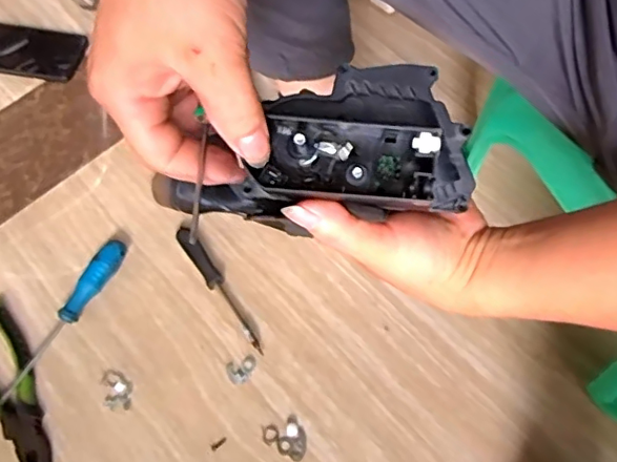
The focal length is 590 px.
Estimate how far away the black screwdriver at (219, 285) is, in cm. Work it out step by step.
Edges: (180, 225), (261, 354)
True span parallel to the image plane ≈ 16.6 cm
Span in pixels = √((261 - 180)² + (354 - 225)²) = 152 px
Depth = focal length · true span / span in pixels = 590 · 16.6 / 152 = 64.4 cm
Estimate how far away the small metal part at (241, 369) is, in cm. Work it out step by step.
Edges: (226, 374), (257, 361)
True span parallel to the image plane ≈ 3.4 cm
Span in pixels = √((257 - 226)² + (374 - 361)²) = 34 px
Depth = focal length · true span / span in pixels = 590 · 3.4 / 34 = 59.0 cm
